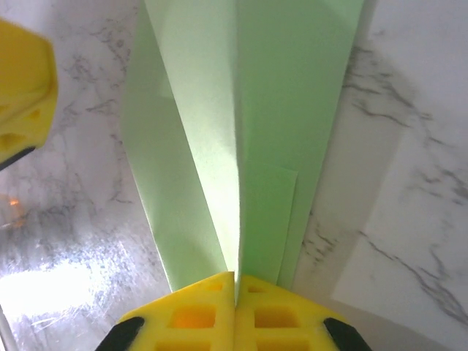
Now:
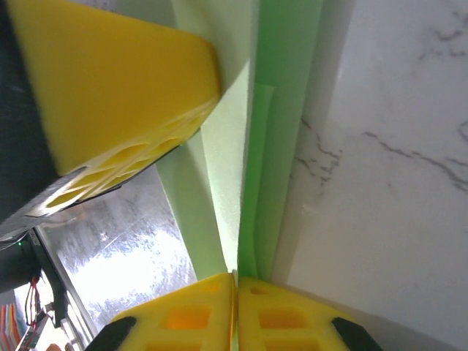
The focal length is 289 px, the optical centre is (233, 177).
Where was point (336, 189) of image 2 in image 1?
[327, 270]
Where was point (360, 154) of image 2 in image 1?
[351, 247]
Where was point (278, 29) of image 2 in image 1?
[298, 129]
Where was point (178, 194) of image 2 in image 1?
[167, 238]
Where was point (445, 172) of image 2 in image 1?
[417, 277]
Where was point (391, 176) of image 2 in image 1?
[375, 270]
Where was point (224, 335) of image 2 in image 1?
on the gripper
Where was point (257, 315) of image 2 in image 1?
on the gripper
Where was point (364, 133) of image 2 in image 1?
[357, 231]
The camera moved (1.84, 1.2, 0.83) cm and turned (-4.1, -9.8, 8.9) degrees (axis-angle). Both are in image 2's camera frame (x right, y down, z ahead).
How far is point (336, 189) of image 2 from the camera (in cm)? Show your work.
In image 1: (327, 270)
Lens distortion: small
Corrected for the turn = (327, 270) rotated by (4.1, 9.8, -8.9) degrees = (396, 234)
Parallax in x = 396 - 336 = 60 px
Pixels from centre = 396 - 233 = 163 px
Depth = (focal length * move right - pixels from centre * move ahead) / parallax = (289 * 1.84 - 163 * 0.83) / 60 = (531.76 - 135.29) / 60 = 396.47 / 60 = 6.6 cm
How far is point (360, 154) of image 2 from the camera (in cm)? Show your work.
In image 1: (351, 247)
Lens distortion: small
Corrected for the turn = (351, 247) rotated by (4.1, 9.8, -8.9) degrees = (420, 206)
Parallax in x = 420 - 360 = 60 px
Pixels from centre = 420 - 233 = 187 px
Depth = (focal length * move right - pixels from centre * move ahead) / parallax = (289 * 1.84 - 187 * 0.83) / 60 = (531.76 - 155.21) / 60 = 376.55 / 60 = 6.3 cm
